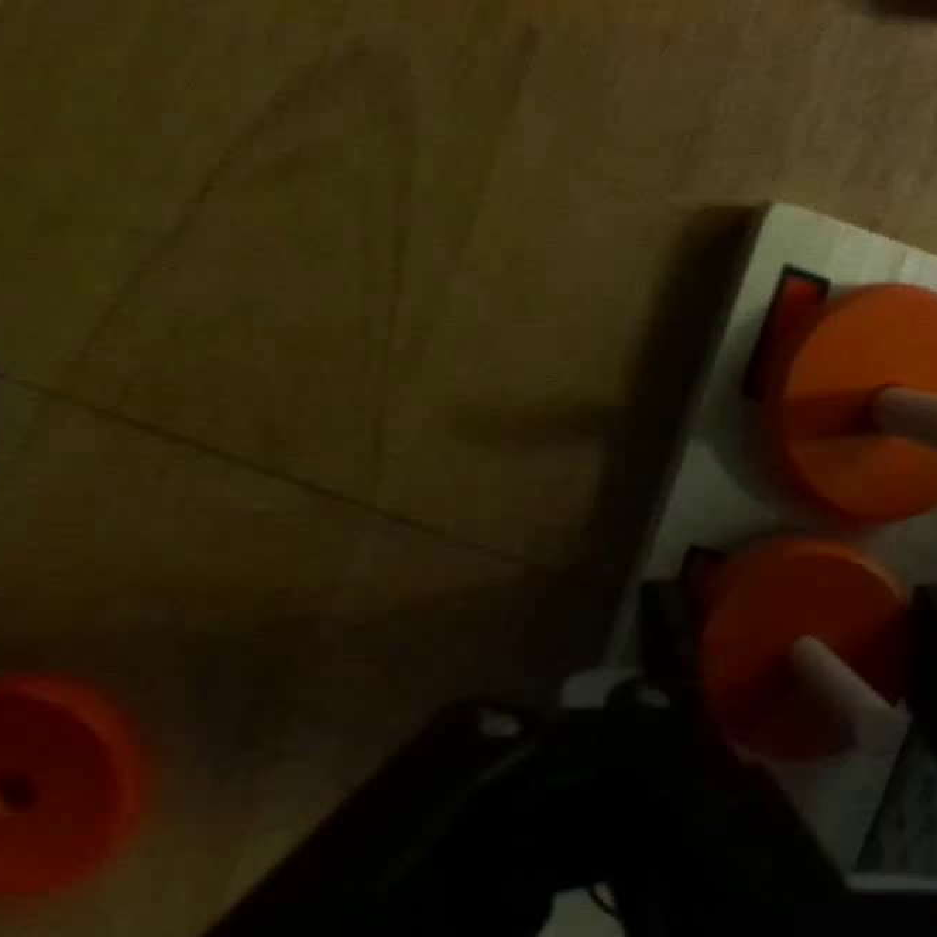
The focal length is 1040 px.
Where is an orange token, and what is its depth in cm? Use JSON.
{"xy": [21, 759], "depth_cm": 17.0}
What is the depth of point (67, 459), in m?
0.17
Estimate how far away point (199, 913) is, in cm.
18.9
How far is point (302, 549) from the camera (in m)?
0.18
